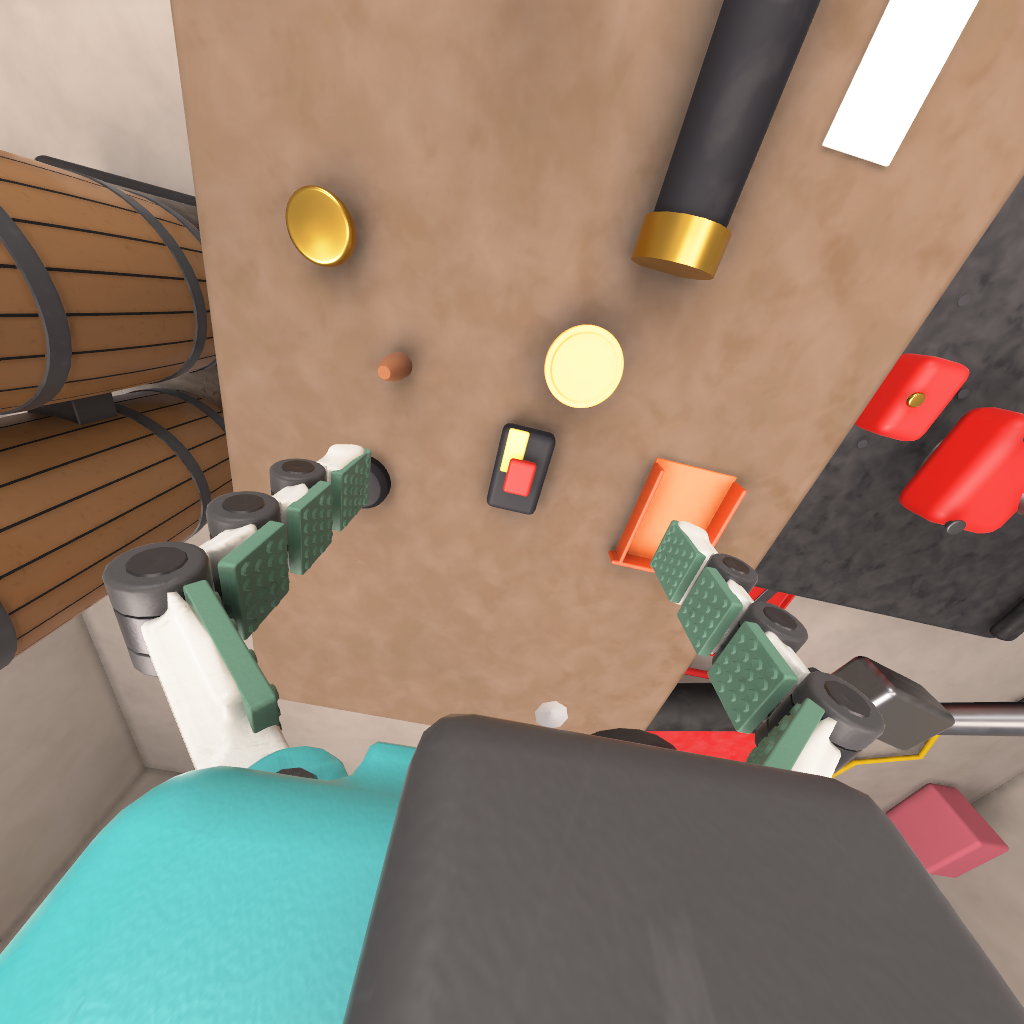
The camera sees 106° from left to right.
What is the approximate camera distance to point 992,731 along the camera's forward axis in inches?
31.72

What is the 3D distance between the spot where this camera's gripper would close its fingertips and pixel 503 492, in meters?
0.291

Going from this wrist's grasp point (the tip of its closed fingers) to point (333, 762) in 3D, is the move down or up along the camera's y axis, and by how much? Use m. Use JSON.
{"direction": "down", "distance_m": 0.034}

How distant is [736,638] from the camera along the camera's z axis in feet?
0.336

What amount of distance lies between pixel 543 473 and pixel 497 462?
0.174 feet

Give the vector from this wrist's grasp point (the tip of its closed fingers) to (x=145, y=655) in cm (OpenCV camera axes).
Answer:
(-7.3, 2.8, -7.6)

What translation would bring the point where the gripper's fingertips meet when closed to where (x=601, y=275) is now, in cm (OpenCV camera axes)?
(8.1, -22.1, 20.9)

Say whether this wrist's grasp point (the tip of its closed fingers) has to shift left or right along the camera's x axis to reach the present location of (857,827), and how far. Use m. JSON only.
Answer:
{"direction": "right", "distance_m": 0.018}

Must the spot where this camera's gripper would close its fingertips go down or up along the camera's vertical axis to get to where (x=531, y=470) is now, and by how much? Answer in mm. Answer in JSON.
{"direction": "up", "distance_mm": 44}

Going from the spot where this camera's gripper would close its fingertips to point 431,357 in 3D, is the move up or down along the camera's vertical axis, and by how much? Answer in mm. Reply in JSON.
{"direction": "up", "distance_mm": 160}

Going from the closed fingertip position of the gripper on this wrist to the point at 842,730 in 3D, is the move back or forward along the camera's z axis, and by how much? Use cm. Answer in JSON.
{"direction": "back", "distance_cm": 7.1}

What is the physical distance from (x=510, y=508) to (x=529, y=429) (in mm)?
95

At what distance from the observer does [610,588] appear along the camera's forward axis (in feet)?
1.756

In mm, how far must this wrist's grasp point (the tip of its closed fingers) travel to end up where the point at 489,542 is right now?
359

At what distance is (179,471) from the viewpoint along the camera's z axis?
0.880 metres

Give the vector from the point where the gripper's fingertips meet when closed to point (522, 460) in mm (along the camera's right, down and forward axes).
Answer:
(8, -55, 264)

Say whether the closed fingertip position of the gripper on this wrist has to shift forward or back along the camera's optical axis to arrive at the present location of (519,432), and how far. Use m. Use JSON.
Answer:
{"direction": "forward", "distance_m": 0.251}

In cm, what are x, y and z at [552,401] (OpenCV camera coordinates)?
(4.4, -12.0, 41.5)

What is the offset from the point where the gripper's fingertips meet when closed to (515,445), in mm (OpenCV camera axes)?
(1, -70, 257)
